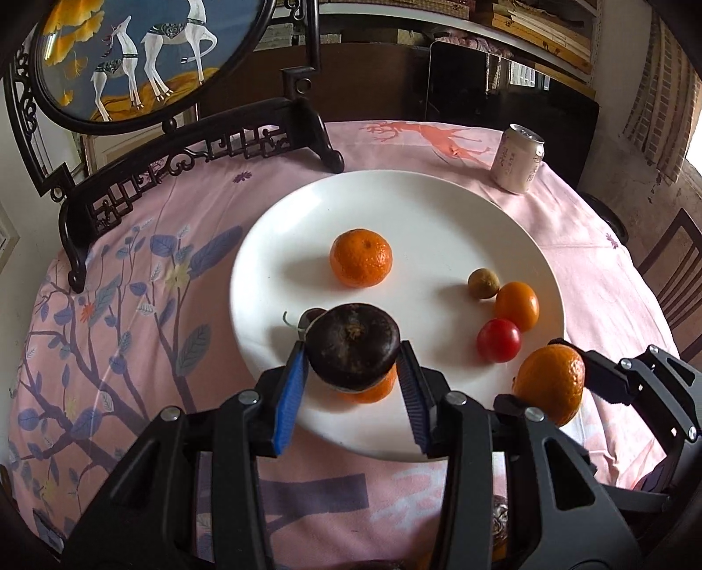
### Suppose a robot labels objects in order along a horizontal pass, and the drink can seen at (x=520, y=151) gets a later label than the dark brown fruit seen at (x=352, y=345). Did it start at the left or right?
Left

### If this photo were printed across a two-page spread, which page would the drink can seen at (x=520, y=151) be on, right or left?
Right

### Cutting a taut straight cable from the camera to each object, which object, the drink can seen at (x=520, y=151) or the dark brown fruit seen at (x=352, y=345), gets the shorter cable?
The dark brown fruit

